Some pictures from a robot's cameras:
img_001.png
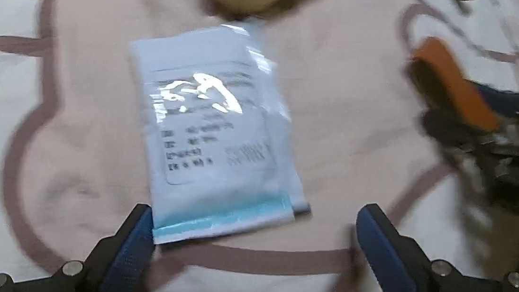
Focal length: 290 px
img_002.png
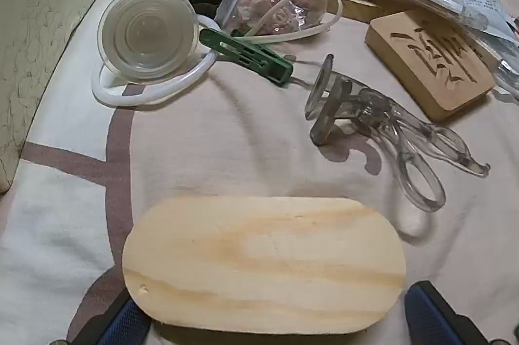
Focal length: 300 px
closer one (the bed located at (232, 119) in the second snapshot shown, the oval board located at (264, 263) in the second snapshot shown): The oval board
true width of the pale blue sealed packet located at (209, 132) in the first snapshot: 7 cm
